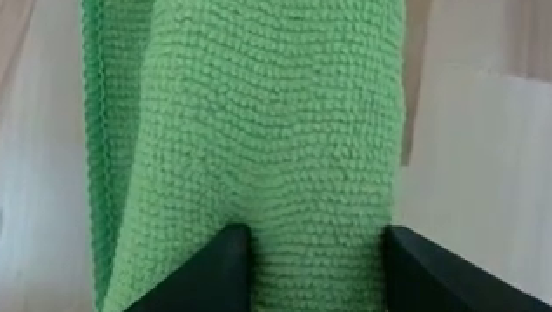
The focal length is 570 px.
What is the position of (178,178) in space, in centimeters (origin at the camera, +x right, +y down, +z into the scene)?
(-1.7, 0.4, 9.7)

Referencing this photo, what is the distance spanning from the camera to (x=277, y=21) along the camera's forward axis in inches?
4.06

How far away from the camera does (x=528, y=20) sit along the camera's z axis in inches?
5.13

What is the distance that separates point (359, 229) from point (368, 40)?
3.4cm

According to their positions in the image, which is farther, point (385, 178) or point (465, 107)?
point (465, 107)

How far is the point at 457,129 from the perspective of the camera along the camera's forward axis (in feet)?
0.410

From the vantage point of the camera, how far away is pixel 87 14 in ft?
0.353

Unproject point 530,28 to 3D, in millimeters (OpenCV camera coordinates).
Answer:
(58, -29, 130)

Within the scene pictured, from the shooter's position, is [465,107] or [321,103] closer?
[321,103]

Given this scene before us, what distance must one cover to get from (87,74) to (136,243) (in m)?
0.034

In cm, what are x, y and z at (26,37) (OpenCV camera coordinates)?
(-5.2, -2.5, 11.5)

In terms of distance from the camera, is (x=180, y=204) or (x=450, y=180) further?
(x=450, y=180)

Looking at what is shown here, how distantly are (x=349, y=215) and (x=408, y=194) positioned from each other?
28 millimetres

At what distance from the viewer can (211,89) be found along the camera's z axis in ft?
0.326

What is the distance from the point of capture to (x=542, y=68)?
0.424 ft

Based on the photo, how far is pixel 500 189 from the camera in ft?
0.408

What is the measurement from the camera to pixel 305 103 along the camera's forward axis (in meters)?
0.101

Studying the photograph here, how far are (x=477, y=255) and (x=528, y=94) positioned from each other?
0.124ft

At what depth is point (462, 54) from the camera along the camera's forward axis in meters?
0.127

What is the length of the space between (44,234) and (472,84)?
0.097 metres

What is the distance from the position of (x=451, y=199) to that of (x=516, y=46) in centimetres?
3.9
